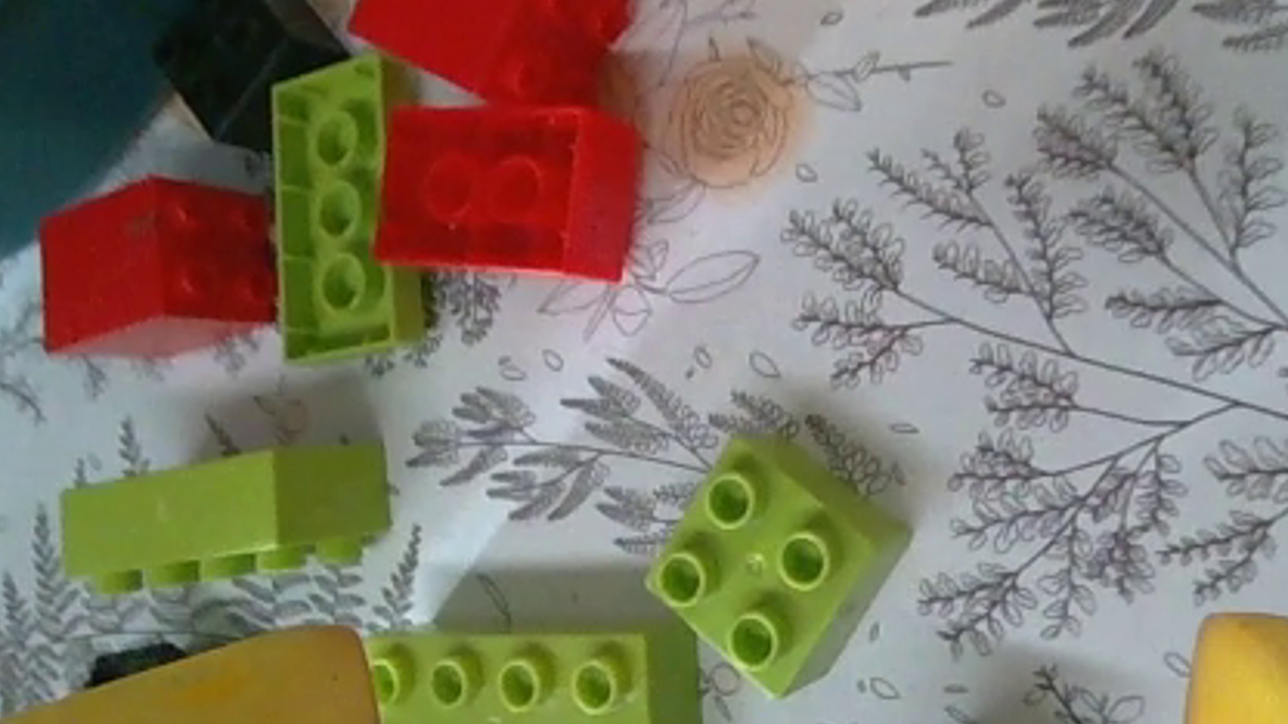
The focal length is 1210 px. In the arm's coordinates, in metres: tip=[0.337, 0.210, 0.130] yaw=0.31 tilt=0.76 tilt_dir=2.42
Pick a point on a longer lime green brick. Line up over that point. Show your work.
Longer lime green brick: at (537, 722)
Going straight down, the gripper lands at: (1092, 561)
Gap right in the picture: about -0.096 m
Gap up in the picture: about -0.028 m
Picture right, in the arm's axes = (cos(yaw), sin(yaw)) = (cos(0.31), sin(0.31)) = (0.952, 0.305)
Picture up, in the arm's axes = (-sin(yaw), cos(yaw)) = (-0.305, 0.952)
Move = gap right * picture right + gap up * picture up = -0.096 * (0.952, 0.305) + (-0.028) * (-0.305, 0.952) = (-0.083, -0.056) m
Target = tip + move = (0.337, 0.210) + (-0.083, -0.056) = (0.254, 0.154) m
Distance to move = sqrt((-0.083)^2 + (-0.056)^2) = 0.100 m
Already lined up (within 0.02 m)? 0.100 >= 0.02, so no
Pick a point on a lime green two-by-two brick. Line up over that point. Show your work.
Lime green two-by-two brick: at (781, 558)
Going straight down, the gripper lands at: (1092, 561)
Gap right in the picture: about -0.046 m
Gap up in the picture: about 0.002 m
Picture right, in the arm's axes = (cos(yaw), sin(yaw)) = (cos(0.31), sin(0.31)) = (0.952, 0.305)
Picture up, in the arm's axes = (-sin(yaw), cos(yaw)) = (-0.305, 0.952)
Move = gap right * picture right + gap up * picture up = -0.046 * (0.952, 0.305) + 0.002 * (-0.305, 0.952) = (-0.044, -0.012) m
Target = tip + move = (0.337, 0.210) + (-0.044, -0.012) = (0.293, 0.198) m
Distance to move = sqrt((-0.044)^2 + (-0.012)^2) = 0.046 m
Already lined up (within 0.02 m)? 0.046 >= 0.02, so no
